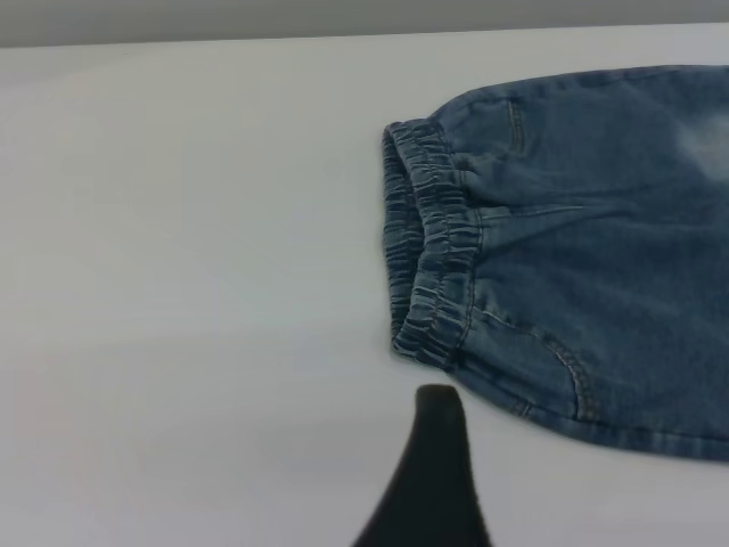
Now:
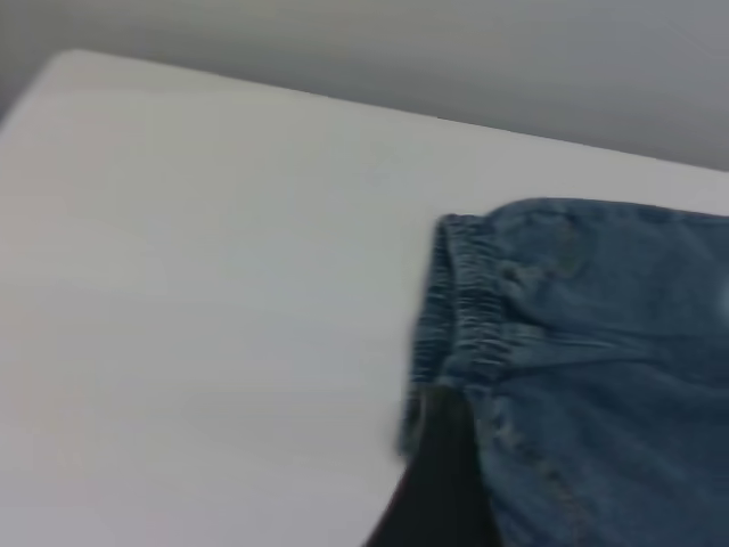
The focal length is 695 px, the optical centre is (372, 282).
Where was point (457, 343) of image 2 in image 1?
[427, 239]
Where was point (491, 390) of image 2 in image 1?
[469, 275]
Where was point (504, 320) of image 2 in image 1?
[467, 208]
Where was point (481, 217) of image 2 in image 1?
[425, 118]
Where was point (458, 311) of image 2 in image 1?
[421, 210]
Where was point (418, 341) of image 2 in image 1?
[390, 247]
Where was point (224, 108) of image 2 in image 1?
[147, 74]
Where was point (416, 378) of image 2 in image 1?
[396, 281]
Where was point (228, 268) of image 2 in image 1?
[185, 222]
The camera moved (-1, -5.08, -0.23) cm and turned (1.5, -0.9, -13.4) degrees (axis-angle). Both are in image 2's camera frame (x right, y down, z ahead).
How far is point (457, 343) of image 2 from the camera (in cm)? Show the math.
In image 1: (427, 239)
Lens distortion: small
With the camera's turn undone = (427, 239) rotated by (-1.5, 0.9, 13.4) degrees = (444, 272)
Parallax in y = 272 − 343 = -71 px
Pixels from centre = 272 − 282 = -10 px
Depth = (focal length × move down − pixels from centre × move ahead) / parallax = (695 × (-5.08) − (-10) × (-0.23)) / (-71) = (-3530.6 − 2.3) / (-71) = -3532.9 / (-71) = 49.8 cm
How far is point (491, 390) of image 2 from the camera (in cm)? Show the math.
In image 1: (469, 275)
Lens distortion: small
With the camera's turn undone = (469, 275) rotated by (-1.5, 0.9, 13.4) degrees = (477, 317)
Parallax in y = 317 − 390 = -73 px
Pixels from centre = 317 − 282 = 35 px
Depth = (focal length × move down − pixels from centre × move ahead) / parallax = (695 × (-5.08) − 35 × (-0.23)) / (-73) = (-3530.6 − (-8.05)) / (-73) = -3522.55 / (-73) = 48.3 cm
